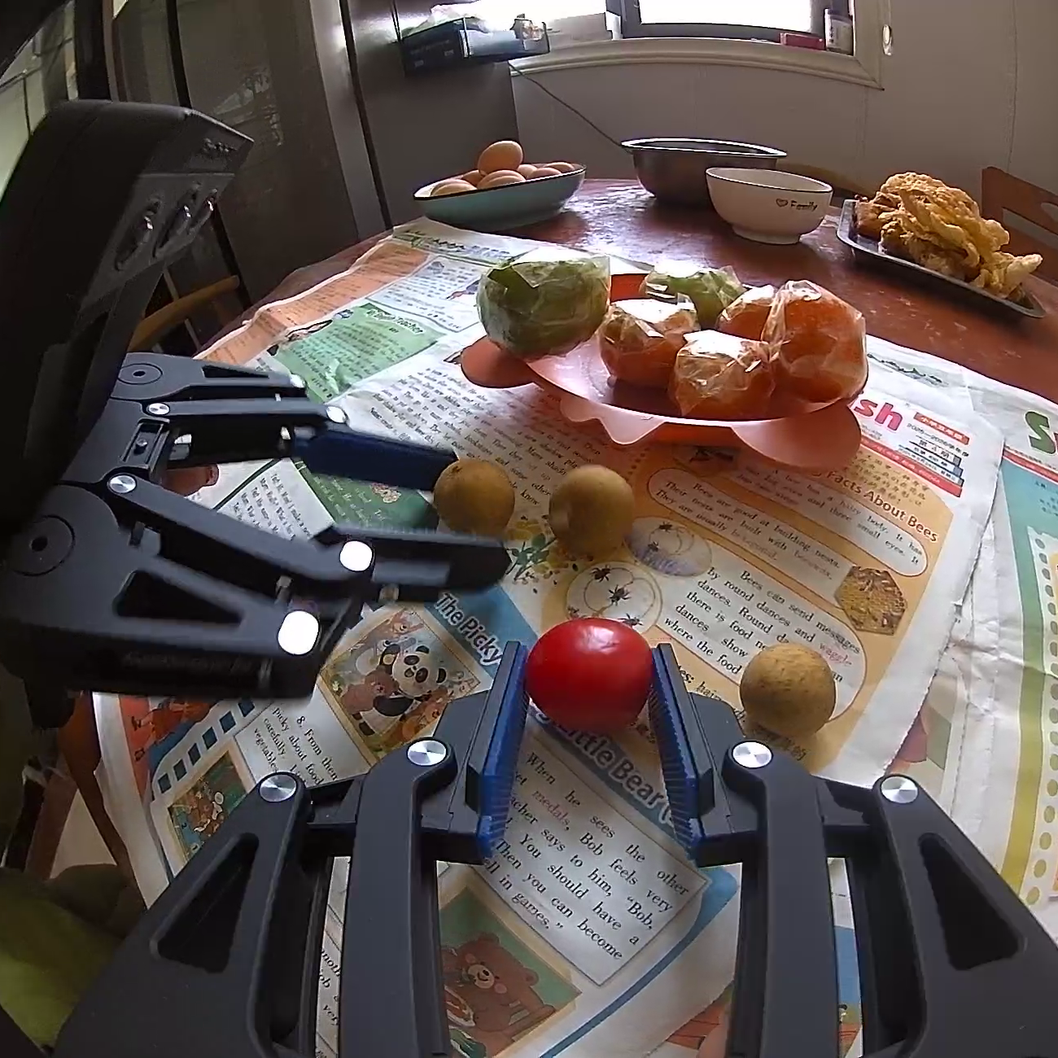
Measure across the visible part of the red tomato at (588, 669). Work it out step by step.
Physical size ~ 2.6 cm
Opposite edges: (583, 730), (593, 618)
Size in pixels = sqrt((593 - 583)**2 + (730 - 618)**2) = 112 px
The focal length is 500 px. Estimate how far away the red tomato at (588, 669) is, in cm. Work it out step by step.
Distance from the camera = focal length * physical size / size in pixels = 500 * 2.6 / 112 = 11.6 cm
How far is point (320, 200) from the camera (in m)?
0.664
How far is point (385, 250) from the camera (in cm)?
40.4
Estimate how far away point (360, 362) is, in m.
0.260
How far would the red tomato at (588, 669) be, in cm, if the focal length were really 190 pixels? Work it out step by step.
Distance from the camera = focal length * physical size / size in pixels = 190 * 2.6 / 112 = 4.4 cm
